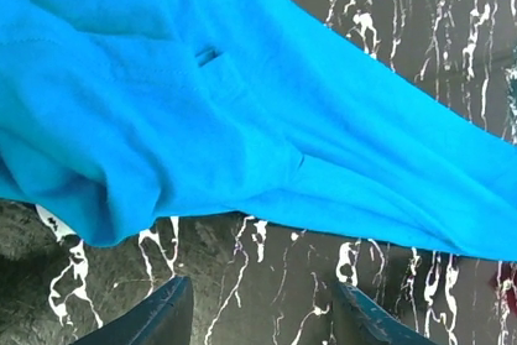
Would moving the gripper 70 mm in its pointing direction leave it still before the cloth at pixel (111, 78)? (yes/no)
yes

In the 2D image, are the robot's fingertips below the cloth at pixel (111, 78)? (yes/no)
yes

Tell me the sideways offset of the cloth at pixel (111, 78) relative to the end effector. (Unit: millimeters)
left by 66 mm

